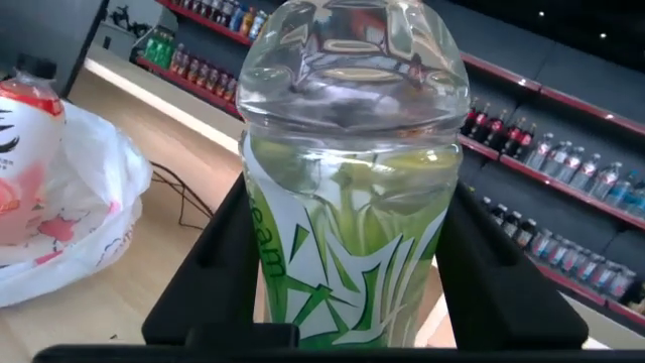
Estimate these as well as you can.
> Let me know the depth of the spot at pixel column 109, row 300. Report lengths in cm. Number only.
35.3
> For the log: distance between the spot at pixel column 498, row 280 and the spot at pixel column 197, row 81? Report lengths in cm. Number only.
189.1
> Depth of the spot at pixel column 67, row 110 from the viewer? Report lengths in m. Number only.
0.394
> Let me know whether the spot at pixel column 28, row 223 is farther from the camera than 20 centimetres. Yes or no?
Yes
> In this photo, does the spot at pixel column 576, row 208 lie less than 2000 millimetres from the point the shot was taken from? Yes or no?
Yes
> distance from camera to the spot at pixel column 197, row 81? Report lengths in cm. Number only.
173.8
